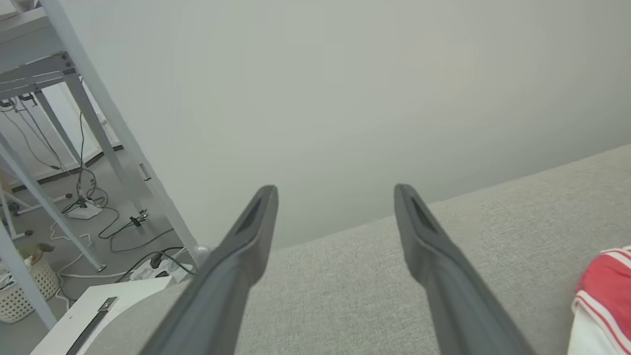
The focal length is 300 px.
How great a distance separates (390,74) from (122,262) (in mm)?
1187

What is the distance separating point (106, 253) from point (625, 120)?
168.5cm

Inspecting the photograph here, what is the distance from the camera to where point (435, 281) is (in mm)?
71

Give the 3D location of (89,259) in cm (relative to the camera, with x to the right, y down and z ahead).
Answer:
(-84.6, 30.9, 110.2)

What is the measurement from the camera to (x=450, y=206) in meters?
0.37

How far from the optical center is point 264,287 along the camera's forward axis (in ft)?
1.07

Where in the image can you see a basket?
(11,281)

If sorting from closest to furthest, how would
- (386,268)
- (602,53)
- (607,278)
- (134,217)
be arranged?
(607,278) → (386,268) → (602,53) → (134,217)

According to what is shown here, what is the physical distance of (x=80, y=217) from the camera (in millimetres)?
1618

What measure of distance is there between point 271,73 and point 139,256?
1.01 m

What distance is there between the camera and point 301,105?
1.659 feet

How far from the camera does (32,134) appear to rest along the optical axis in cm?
197.6

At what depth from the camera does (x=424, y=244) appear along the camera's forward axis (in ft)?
0.25

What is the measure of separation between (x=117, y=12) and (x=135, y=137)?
7.78 inches

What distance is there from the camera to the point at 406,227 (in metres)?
0.09

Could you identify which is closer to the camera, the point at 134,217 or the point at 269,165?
the point at 269,165

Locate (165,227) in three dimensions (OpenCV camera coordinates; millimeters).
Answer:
(-648, 215, 1285)

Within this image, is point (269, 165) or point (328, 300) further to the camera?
point (269, 165)
